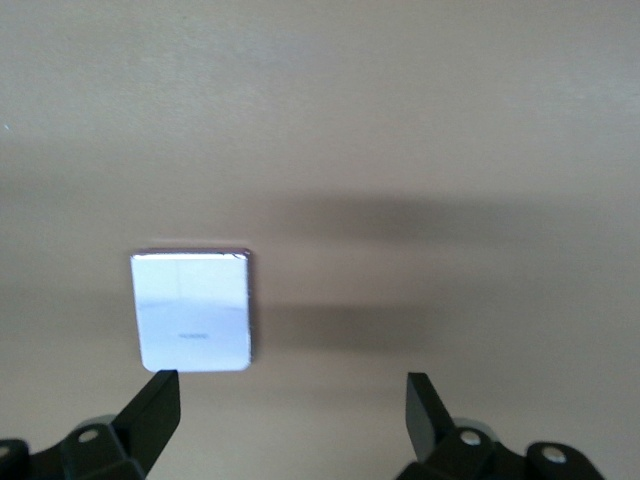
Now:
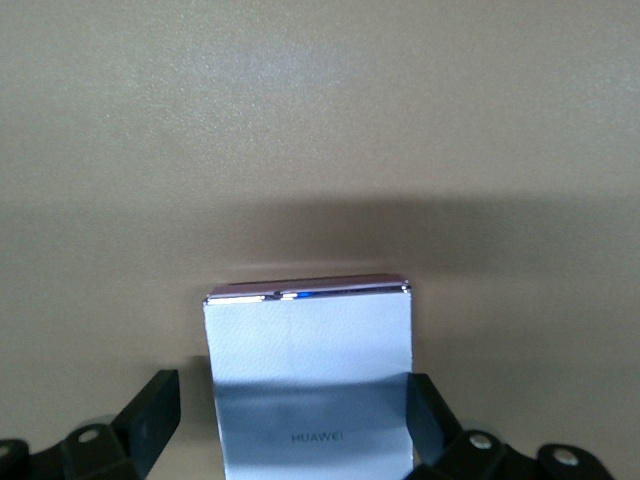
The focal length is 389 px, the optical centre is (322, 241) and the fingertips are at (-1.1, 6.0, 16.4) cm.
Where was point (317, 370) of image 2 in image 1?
[194, 298]
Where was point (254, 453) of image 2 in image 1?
[157, 343]
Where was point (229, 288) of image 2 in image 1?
[148, 250]
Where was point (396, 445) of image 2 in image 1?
[239, 344]
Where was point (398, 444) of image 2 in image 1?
[240, 344]
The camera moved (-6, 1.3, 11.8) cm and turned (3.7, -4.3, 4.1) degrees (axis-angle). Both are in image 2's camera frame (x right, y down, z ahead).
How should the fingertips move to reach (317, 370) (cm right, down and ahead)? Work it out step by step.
Match in image 1: (194, 298)
Lens distortion: small
Corrected for the turn = (194, 298) rotated by (-3.7, 4.3, -4.1) degrees = (229, 330)
Shift in x = 229 − 317 = -88 px
Pixels from centre = 229 − 322 = -93 px
Depth = (focal length × move right − pixels from centre × move ahead) ÷ shift = (389 × (-6) − (-93) × 11.8) ÷ (-88) = (-2334 − (-1097.4)) ÷ (-88) = -1236.6 ÷ (-88) = 14.1 cm
Right of the camera = (x − centre x) × depth ÷ focal length = (317 − 322) × 14.1 ÷ 389 = -0.2 cm
Down from the camera = (y − centre y) × depth ÷ focal length = (370 − 241) × 14.1 ÷ 389 = 4.7 cm
Offset = (right, down, depth) − fingertips = (-0.2, 4.7, 14.1) − (-1.1, 6.0, 16.4) = (0.9, -1.3, -2.3) cm
Between the fingers? maybe
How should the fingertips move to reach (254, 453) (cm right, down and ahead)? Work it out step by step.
Match in image 1: (157, 343)
Lens distortion: small
Corrected for the turn = (157, 343) rotated by (-3.7, 4.3, -4.1) degrees = (196, 378)
Shift in y = 378 − 453 = -75 px
Pixels from centre = 378 − 241 = 137 px
Depth = (focal length × move down − pixels from centre × move ahead) ÷ shift = (389 × 1.3 − 137 × 11.8) ÷ (-75) = (505.7 − 1616.6) ÷ (-75) = -1110.9 ÷ (-75) = 14.8 cm
Right of the camera = (x − centre x) × depth ÷ focal length = (254 − 322) × 14.8 ÷ 389 = -2.6 cm
Down from the camera = (y − centre y) × depth ÷ focal length = (453 − 241) × 14.8 ÷ 389 = 8.1 cm
Offset = (right, down, depth) − fingertips = (-2.6, 8.1, 14.8) − (-1.1, 6.0, 16.4) = (-1.5, 2.1, -1.6) cm
Between the fingers? no
